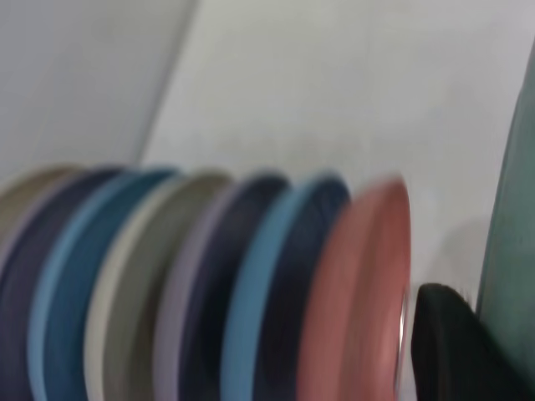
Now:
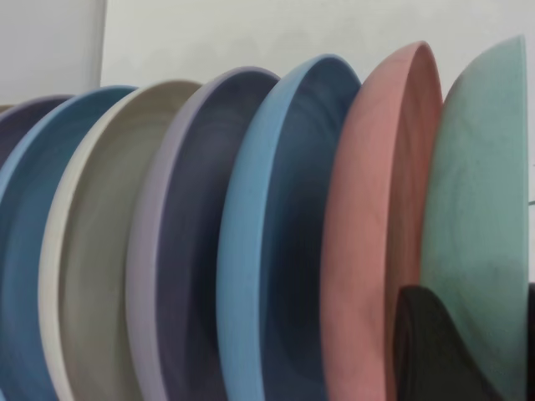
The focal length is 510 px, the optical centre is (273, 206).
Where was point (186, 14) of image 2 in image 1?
[227, 100]
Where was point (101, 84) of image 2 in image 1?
[143, 140]
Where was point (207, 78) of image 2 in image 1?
[233, 155]
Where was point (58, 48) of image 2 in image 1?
[113, 103]
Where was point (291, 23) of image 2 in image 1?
[310, 127]
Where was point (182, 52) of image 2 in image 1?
[217, 129]
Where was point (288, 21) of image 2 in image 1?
[309, 125]
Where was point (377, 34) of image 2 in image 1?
[377, 152]
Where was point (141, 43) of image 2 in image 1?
[184, 114]
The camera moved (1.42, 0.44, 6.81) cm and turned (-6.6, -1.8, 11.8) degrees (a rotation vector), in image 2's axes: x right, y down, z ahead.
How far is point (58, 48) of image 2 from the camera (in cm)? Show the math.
Same point in image 1: (113, 103)
Lens distortion: small
Corrected for the turn = (113, 103) rotated by (6.6, 1.8, -11.8) degrees = (102, 76)
Shift in x = 102 − 58 = 44 px
Pixels from centre = 102 − 273 = -171 px
Depth = (focal length × move right − pixels from centre × move ahead) ÷ shift = (510 × 1.42 − (-171) × 6.81) ÷ 44 = (724.2 − (-1164.51)) ÷ 44 = 1888.71 ÷ 44 = 42.9 cm
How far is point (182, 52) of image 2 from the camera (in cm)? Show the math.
Same point in image 1: (217, 129)
Lens distortion: small
Corrected for the turn = (217, 129) rotated by (6.6, 1.8, -11.8) degrees = (211, 80)
Shift in x = 211 − 182 = 29 px
Pixels from centre = 211 − 273 = -62 px
Depth = (focal length × move right − pixels from centre × move ahead) ÷ shift = (510 × 1.42 − (-62) × 6.81) ÷ 29 = (724.2 − (-422.22)) ÷ 29 = 1146.42 ÷ 29 = 39.5 cm
